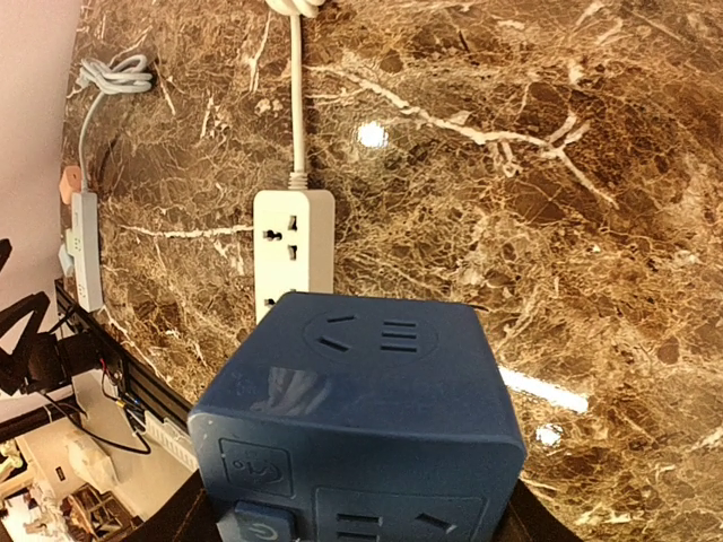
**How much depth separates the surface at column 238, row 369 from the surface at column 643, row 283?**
The difference in camera distance, the surface at column 643, row 283 minus the surface at column 238, row 369, is 101 millimetres.

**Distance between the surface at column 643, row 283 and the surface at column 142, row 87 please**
The distance separating the surface at column 643, row 283 and the surface at column 142, row 87 is roughly 460 millimetres.

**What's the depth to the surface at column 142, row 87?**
The surface at column 142, row 87 lies at roughly 334 millimetres from the camera.

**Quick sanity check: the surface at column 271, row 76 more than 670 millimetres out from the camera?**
No

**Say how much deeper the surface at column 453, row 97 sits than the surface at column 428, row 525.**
The extra depth of the surface at column 453, row 97 over the surface at column 428, row 525 is 149 millimetres.

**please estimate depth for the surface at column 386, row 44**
Relative to the camera, the surface at column 386, row 44 sits at a depth of 224 millimetres.

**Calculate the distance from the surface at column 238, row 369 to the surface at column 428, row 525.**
distance from the surface at column 238, row 369 to the surface at column 428, row 525 is roughly 49 millimetres

